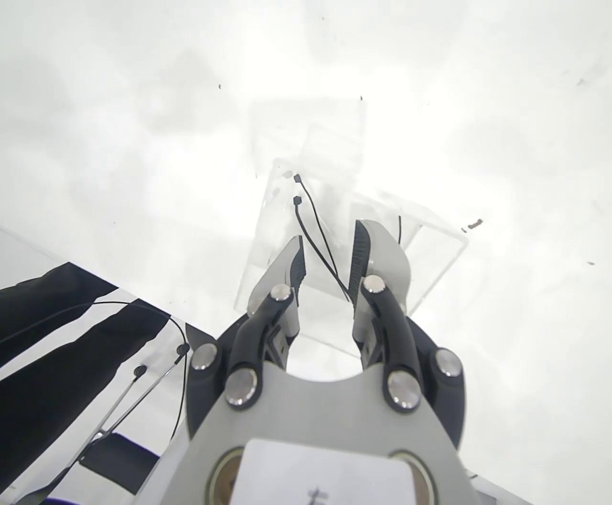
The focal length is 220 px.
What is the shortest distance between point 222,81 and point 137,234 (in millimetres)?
129

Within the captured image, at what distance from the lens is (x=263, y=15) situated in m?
0.102

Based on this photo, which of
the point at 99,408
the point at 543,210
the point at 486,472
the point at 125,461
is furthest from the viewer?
the point at 99,408

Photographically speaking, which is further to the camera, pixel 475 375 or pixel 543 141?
pixel 475 375

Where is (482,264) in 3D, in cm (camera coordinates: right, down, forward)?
(10.3, 1.8, 13.9)

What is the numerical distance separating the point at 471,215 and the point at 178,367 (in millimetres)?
1832

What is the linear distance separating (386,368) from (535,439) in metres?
0.278

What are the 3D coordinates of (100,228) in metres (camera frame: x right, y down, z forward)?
(-0.172, -0.006, 0.164)

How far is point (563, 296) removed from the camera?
0.141m

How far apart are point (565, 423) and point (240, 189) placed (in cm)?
34.0

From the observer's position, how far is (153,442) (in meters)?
1.787

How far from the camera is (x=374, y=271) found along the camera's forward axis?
92mm

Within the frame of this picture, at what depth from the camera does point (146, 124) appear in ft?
0.424

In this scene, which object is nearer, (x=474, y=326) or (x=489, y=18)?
(x=489, y=18)

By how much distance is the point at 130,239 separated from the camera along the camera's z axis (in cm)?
16.5

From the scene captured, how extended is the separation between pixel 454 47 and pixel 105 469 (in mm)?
1553

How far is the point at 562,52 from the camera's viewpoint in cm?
9.5

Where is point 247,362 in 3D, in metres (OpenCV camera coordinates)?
(-0.023, 0.038, 0.065)

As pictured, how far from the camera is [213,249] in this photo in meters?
0.160

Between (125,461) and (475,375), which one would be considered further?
(125,461)

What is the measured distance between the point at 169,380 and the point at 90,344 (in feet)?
3.709

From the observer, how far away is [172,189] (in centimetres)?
14.4

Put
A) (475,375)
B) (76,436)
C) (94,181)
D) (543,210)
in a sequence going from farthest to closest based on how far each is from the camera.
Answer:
(76,436) → (475,375) → (94,181) → (543,210)
